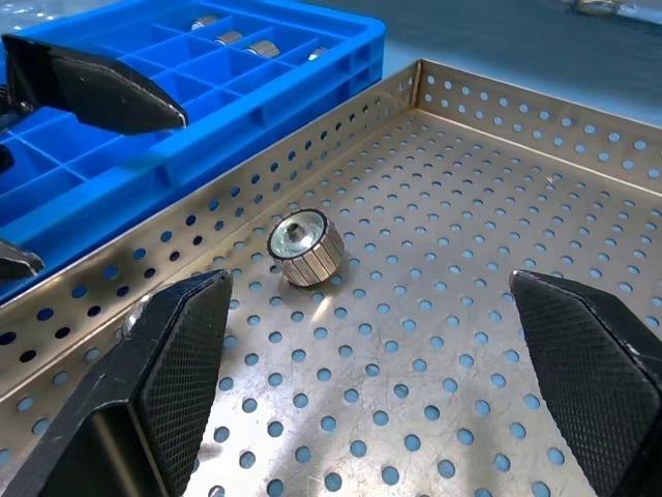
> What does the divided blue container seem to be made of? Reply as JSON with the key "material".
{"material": "plastic"}
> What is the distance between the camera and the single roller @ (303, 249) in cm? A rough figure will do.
20 cm
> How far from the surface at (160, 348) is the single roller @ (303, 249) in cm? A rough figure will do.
13 cm
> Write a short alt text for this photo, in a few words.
Gripper over a ridged part in a perforated tray
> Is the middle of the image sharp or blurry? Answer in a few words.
Fairly sharp
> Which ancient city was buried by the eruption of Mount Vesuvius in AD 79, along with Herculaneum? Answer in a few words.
Pompeii
